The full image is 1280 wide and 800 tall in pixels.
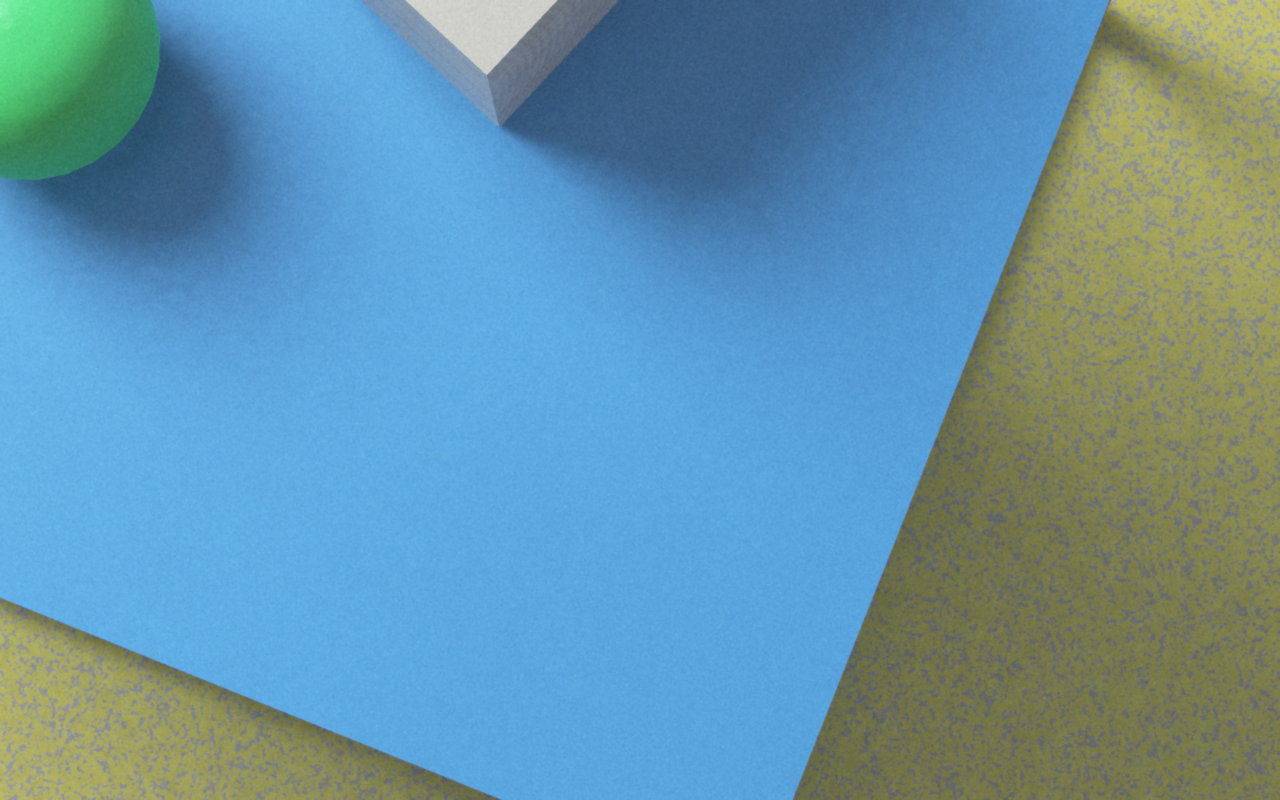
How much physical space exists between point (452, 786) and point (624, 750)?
0.316 meters

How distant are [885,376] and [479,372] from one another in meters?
0.103

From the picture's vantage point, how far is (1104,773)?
4.874 ft

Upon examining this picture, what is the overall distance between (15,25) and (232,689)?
178 millimetres

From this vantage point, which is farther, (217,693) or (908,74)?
(217,693)

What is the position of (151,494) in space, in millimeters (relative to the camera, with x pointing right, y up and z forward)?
(-124, -24, 1184)

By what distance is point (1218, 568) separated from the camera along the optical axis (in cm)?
149.2

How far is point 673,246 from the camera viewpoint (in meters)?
1.189

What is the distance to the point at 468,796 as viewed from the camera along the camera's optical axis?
1486mm

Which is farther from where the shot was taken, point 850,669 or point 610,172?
point 850,669

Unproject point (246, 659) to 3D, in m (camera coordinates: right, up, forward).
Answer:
(-0.099, -0.066, 1.180)

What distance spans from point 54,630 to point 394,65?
0.360 m

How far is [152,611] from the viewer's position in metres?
1.181

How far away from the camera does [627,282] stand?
118.9cm

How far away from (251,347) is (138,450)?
0.039 metres

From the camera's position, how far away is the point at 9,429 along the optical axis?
3.891ft

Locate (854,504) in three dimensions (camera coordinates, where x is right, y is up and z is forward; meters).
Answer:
(0.054, -0.026, 1.183)

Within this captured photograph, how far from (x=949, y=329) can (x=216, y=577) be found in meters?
0.196

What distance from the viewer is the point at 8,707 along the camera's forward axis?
1.490 meters

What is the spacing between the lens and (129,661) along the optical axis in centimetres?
149.1
